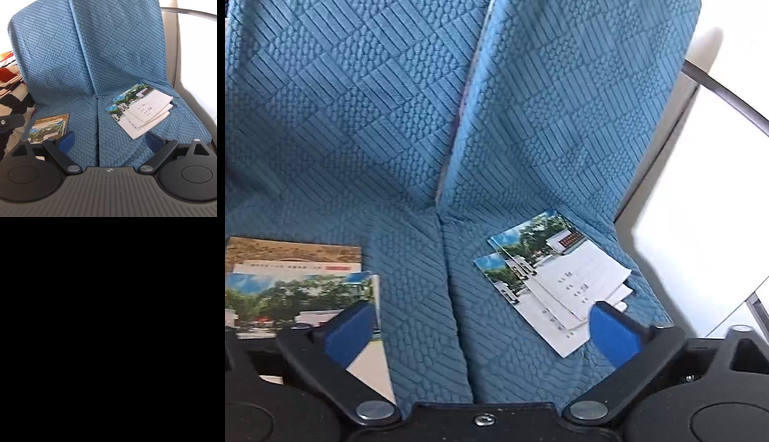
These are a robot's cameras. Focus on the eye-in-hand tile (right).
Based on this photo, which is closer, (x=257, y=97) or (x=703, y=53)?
(x=257, y=97)

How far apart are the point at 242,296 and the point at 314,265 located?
96mm

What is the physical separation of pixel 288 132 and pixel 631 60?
539 millimetres

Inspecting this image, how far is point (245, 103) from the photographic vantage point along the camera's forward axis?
415 mm

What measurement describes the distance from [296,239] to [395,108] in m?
0.23

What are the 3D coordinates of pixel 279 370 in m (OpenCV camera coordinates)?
(-0.057, 0.039, 0.079)

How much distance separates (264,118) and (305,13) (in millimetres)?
163

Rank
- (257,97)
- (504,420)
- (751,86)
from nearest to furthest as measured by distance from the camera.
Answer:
1. (504,420)
2. (257,97)
3. (751,86)

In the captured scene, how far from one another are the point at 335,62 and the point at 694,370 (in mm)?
505

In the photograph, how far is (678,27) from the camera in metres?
0.51

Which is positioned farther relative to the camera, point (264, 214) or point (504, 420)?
point (264, 214)

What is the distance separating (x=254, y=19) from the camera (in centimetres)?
35.3

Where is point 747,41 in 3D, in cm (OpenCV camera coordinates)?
(46.3, -33.3, 50.4)

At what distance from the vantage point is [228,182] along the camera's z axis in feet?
1.50

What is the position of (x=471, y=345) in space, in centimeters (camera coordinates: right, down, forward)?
(-2.9, 14.8, 42.0)

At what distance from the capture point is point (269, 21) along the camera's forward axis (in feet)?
1.19

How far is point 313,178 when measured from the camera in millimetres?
513

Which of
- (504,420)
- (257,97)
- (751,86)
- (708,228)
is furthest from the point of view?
(708,228)

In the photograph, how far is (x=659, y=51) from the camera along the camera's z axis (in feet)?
1.73

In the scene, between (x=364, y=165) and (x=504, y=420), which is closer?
(x=504, y=420)

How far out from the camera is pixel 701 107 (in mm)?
626

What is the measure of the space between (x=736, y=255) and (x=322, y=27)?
0.76 metres

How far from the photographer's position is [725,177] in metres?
0.59
